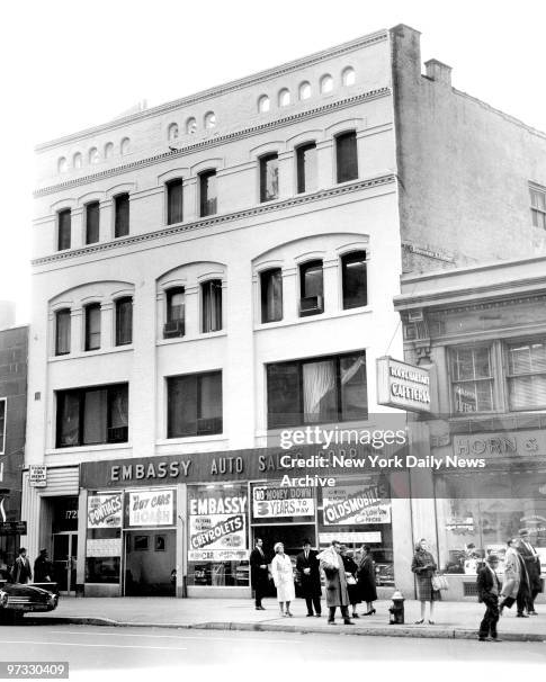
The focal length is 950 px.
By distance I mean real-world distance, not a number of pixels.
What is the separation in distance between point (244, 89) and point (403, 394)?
1043 cm

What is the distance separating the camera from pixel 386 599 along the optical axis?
21983mm

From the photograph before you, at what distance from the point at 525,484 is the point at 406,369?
358cm

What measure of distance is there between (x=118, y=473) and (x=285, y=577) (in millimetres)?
9052

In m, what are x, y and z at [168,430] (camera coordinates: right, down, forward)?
(-2.94, 2.52, 26.63)

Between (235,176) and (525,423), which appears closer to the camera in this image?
(525,423)

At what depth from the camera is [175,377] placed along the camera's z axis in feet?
88.0

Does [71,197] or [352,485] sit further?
[71,197]

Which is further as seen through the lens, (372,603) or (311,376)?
(311,376)

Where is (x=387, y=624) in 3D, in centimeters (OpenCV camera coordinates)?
(205, 504, 1687)

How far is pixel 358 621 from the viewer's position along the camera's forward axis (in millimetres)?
17452

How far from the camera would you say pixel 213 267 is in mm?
26439

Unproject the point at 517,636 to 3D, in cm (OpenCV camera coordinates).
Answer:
(377, 456, 1460)

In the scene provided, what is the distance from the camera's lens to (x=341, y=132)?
81.5 feet

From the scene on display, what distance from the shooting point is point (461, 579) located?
69.7 ft

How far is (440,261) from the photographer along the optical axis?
24638 mm

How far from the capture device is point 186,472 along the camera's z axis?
84.2 ft

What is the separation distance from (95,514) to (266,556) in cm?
589

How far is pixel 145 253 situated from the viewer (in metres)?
27.3

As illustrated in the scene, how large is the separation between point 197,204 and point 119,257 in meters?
2.80

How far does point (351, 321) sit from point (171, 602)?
8.35 meters
